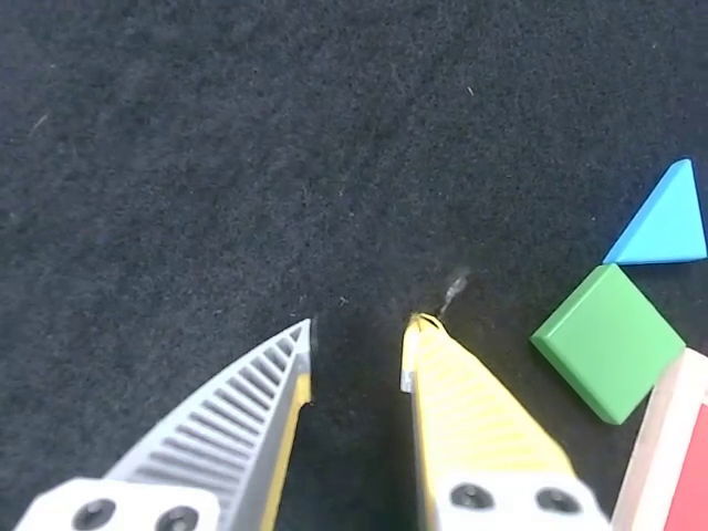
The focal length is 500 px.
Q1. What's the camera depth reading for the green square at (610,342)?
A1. 14.9 cm

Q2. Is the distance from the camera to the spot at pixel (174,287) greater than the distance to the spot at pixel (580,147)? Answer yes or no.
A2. No

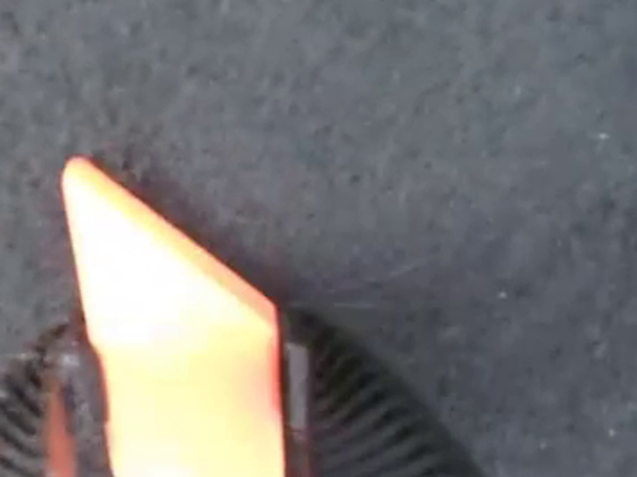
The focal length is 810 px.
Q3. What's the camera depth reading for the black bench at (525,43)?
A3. 10.1 cm

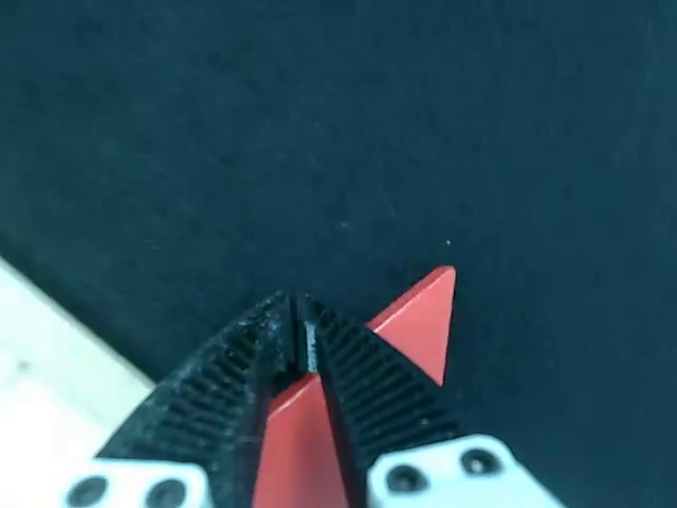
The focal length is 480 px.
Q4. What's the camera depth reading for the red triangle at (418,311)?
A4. 13.8 cm

